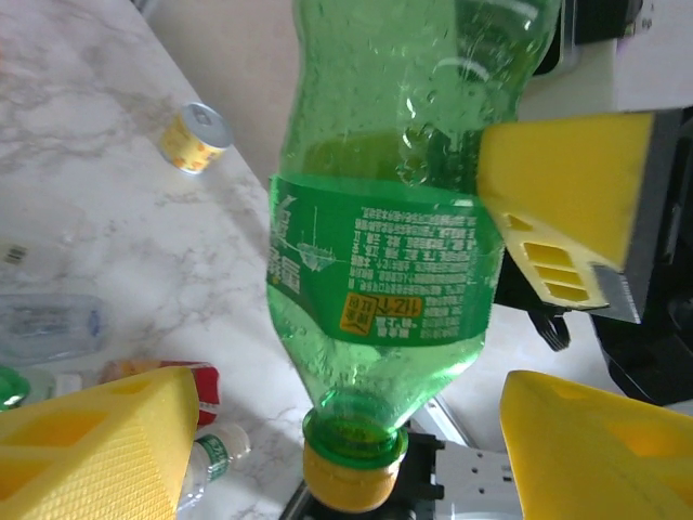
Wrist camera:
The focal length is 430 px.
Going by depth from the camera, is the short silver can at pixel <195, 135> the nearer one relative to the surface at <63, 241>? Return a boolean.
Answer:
false
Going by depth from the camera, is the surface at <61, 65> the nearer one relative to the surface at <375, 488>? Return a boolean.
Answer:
false
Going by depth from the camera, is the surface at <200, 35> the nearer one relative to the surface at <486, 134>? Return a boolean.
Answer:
false
